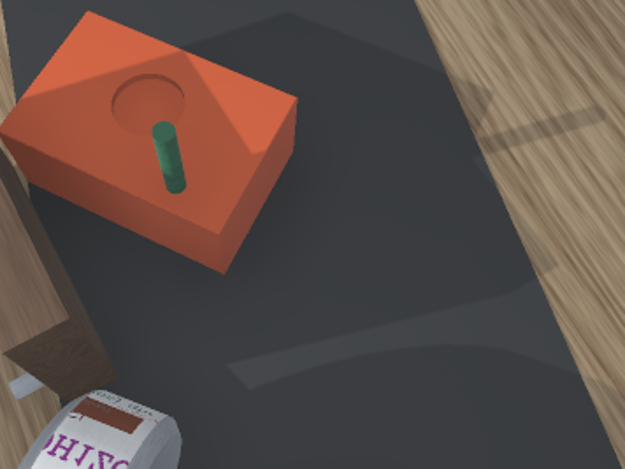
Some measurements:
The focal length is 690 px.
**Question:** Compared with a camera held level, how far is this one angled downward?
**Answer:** 66 deg.

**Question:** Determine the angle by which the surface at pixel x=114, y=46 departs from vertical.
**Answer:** 90 deg.

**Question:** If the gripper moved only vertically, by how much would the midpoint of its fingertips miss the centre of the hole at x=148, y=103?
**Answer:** 17.5cm.

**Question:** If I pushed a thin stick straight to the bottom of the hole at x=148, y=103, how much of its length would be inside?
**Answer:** 0.4cm.

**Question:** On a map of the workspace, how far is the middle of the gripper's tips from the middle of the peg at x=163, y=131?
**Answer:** 13.4cm.

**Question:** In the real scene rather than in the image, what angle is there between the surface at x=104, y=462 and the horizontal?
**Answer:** 28 deg.

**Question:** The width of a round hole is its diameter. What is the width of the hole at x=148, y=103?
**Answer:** 3.2cm.

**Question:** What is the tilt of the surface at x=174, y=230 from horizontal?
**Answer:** 90 deg.

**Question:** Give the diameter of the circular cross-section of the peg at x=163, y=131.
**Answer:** 0.8cm.

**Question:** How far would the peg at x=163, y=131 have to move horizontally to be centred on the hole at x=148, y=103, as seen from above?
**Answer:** 4.1cm.

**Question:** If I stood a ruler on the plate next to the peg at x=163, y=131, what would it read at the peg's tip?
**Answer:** 4.0cm.

